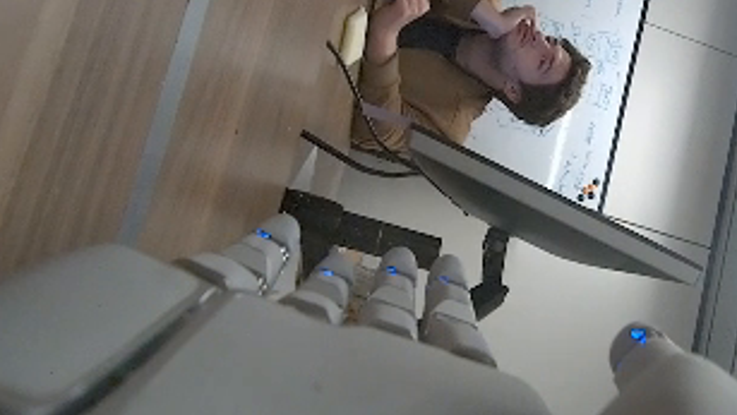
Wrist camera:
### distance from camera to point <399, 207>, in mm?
Along the camera's viewing axis, point <399, 207> is 2248 mm out.

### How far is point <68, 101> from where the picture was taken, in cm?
In camera coordinates, point <68, 101> has a depth of 18.9 cm.

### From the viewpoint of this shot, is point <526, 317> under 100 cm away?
Nope.

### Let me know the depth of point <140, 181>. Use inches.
The camera is separated from point <140, 181> by 9.8 in.

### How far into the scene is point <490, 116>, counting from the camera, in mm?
In camera coordinates, point <490, 116> has a depth of 1993 mm.

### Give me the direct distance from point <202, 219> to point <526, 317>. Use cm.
The direct distance between point <202, 219> and point <526, 317> works out to 205.1 cm.

